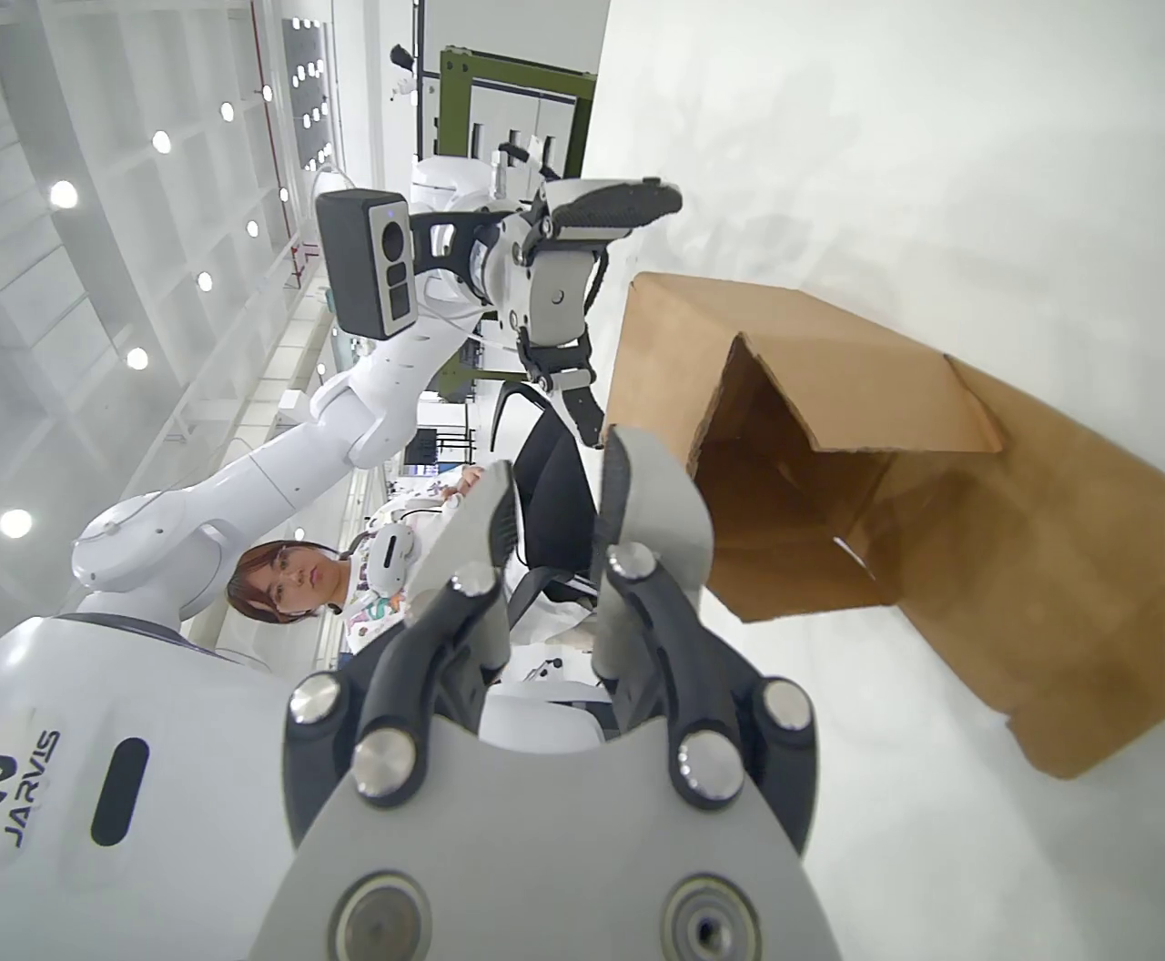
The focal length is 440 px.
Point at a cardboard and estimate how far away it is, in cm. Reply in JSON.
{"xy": [859, 469], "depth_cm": 16.8}
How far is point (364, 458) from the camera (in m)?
0.538
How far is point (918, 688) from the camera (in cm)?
14.4
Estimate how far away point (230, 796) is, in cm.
30.2
